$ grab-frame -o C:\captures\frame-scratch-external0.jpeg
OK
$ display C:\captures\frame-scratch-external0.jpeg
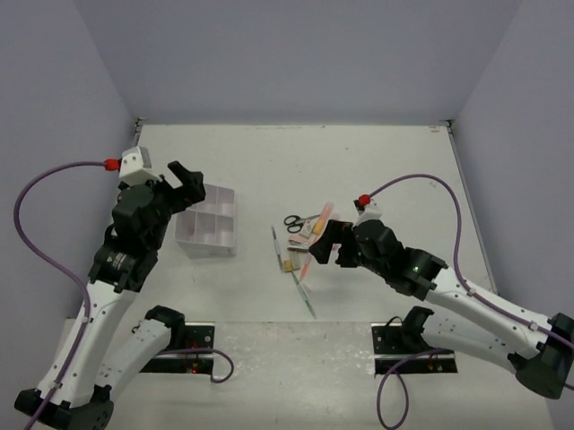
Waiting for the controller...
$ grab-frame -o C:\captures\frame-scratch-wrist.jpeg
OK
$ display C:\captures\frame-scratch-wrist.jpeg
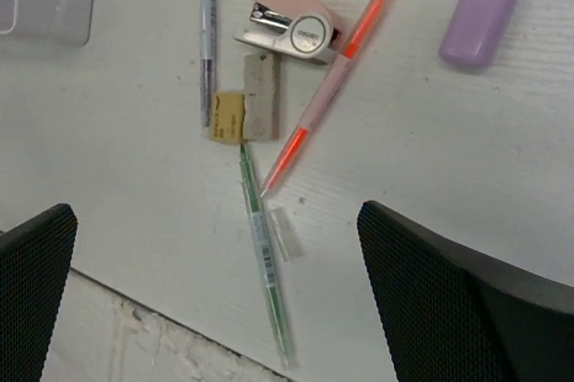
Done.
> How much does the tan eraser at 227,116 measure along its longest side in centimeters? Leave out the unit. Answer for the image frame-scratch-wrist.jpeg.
3.3
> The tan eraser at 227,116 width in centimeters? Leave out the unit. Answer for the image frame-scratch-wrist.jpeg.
2.1
